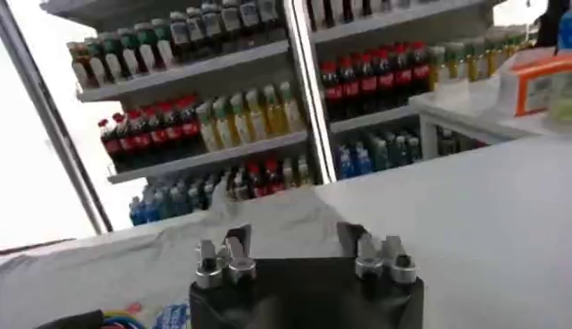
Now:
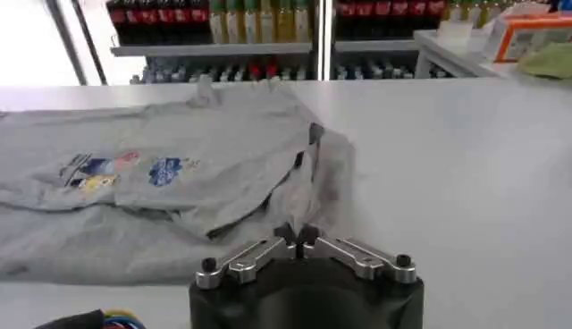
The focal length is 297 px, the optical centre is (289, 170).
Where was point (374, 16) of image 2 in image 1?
[363, 92]
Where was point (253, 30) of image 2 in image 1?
[245, 131]
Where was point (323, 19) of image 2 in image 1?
[313, 106]
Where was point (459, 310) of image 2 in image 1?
out of view
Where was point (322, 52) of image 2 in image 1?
[319, 137]
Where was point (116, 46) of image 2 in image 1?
[113, 174]
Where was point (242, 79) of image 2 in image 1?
[243, 179]
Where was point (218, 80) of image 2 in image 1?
[219, 185]
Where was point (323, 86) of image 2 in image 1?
[331, 191]
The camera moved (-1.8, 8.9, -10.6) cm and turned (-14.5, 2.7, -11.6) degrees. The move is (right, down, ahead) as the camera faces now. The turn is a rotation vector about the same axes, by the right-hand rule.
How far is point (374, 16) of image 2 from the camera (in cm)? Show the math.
In image 1: (363, 92)
Lens distortion: small
With the camera's turn undone = (363, 92) rotated by (14.5, -2.7, 11.6) degrees = (378, 24)
Shift in y = 24 - 16 = 8 px, too small to triangulate
Estimated depth ≈ 121.7 cm
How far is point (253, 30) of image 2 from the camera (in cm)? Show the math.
In image 1: (245, 131)
Lens distortion: small
With the camera's turn undone = (245, 131) rotated by (14.5, -2.7, 11.6) degrees = (244, 39)
Shift in x = 244 - 253 = -9 px, too small to triangulate
Estimated depth ≈ 125.6 cm
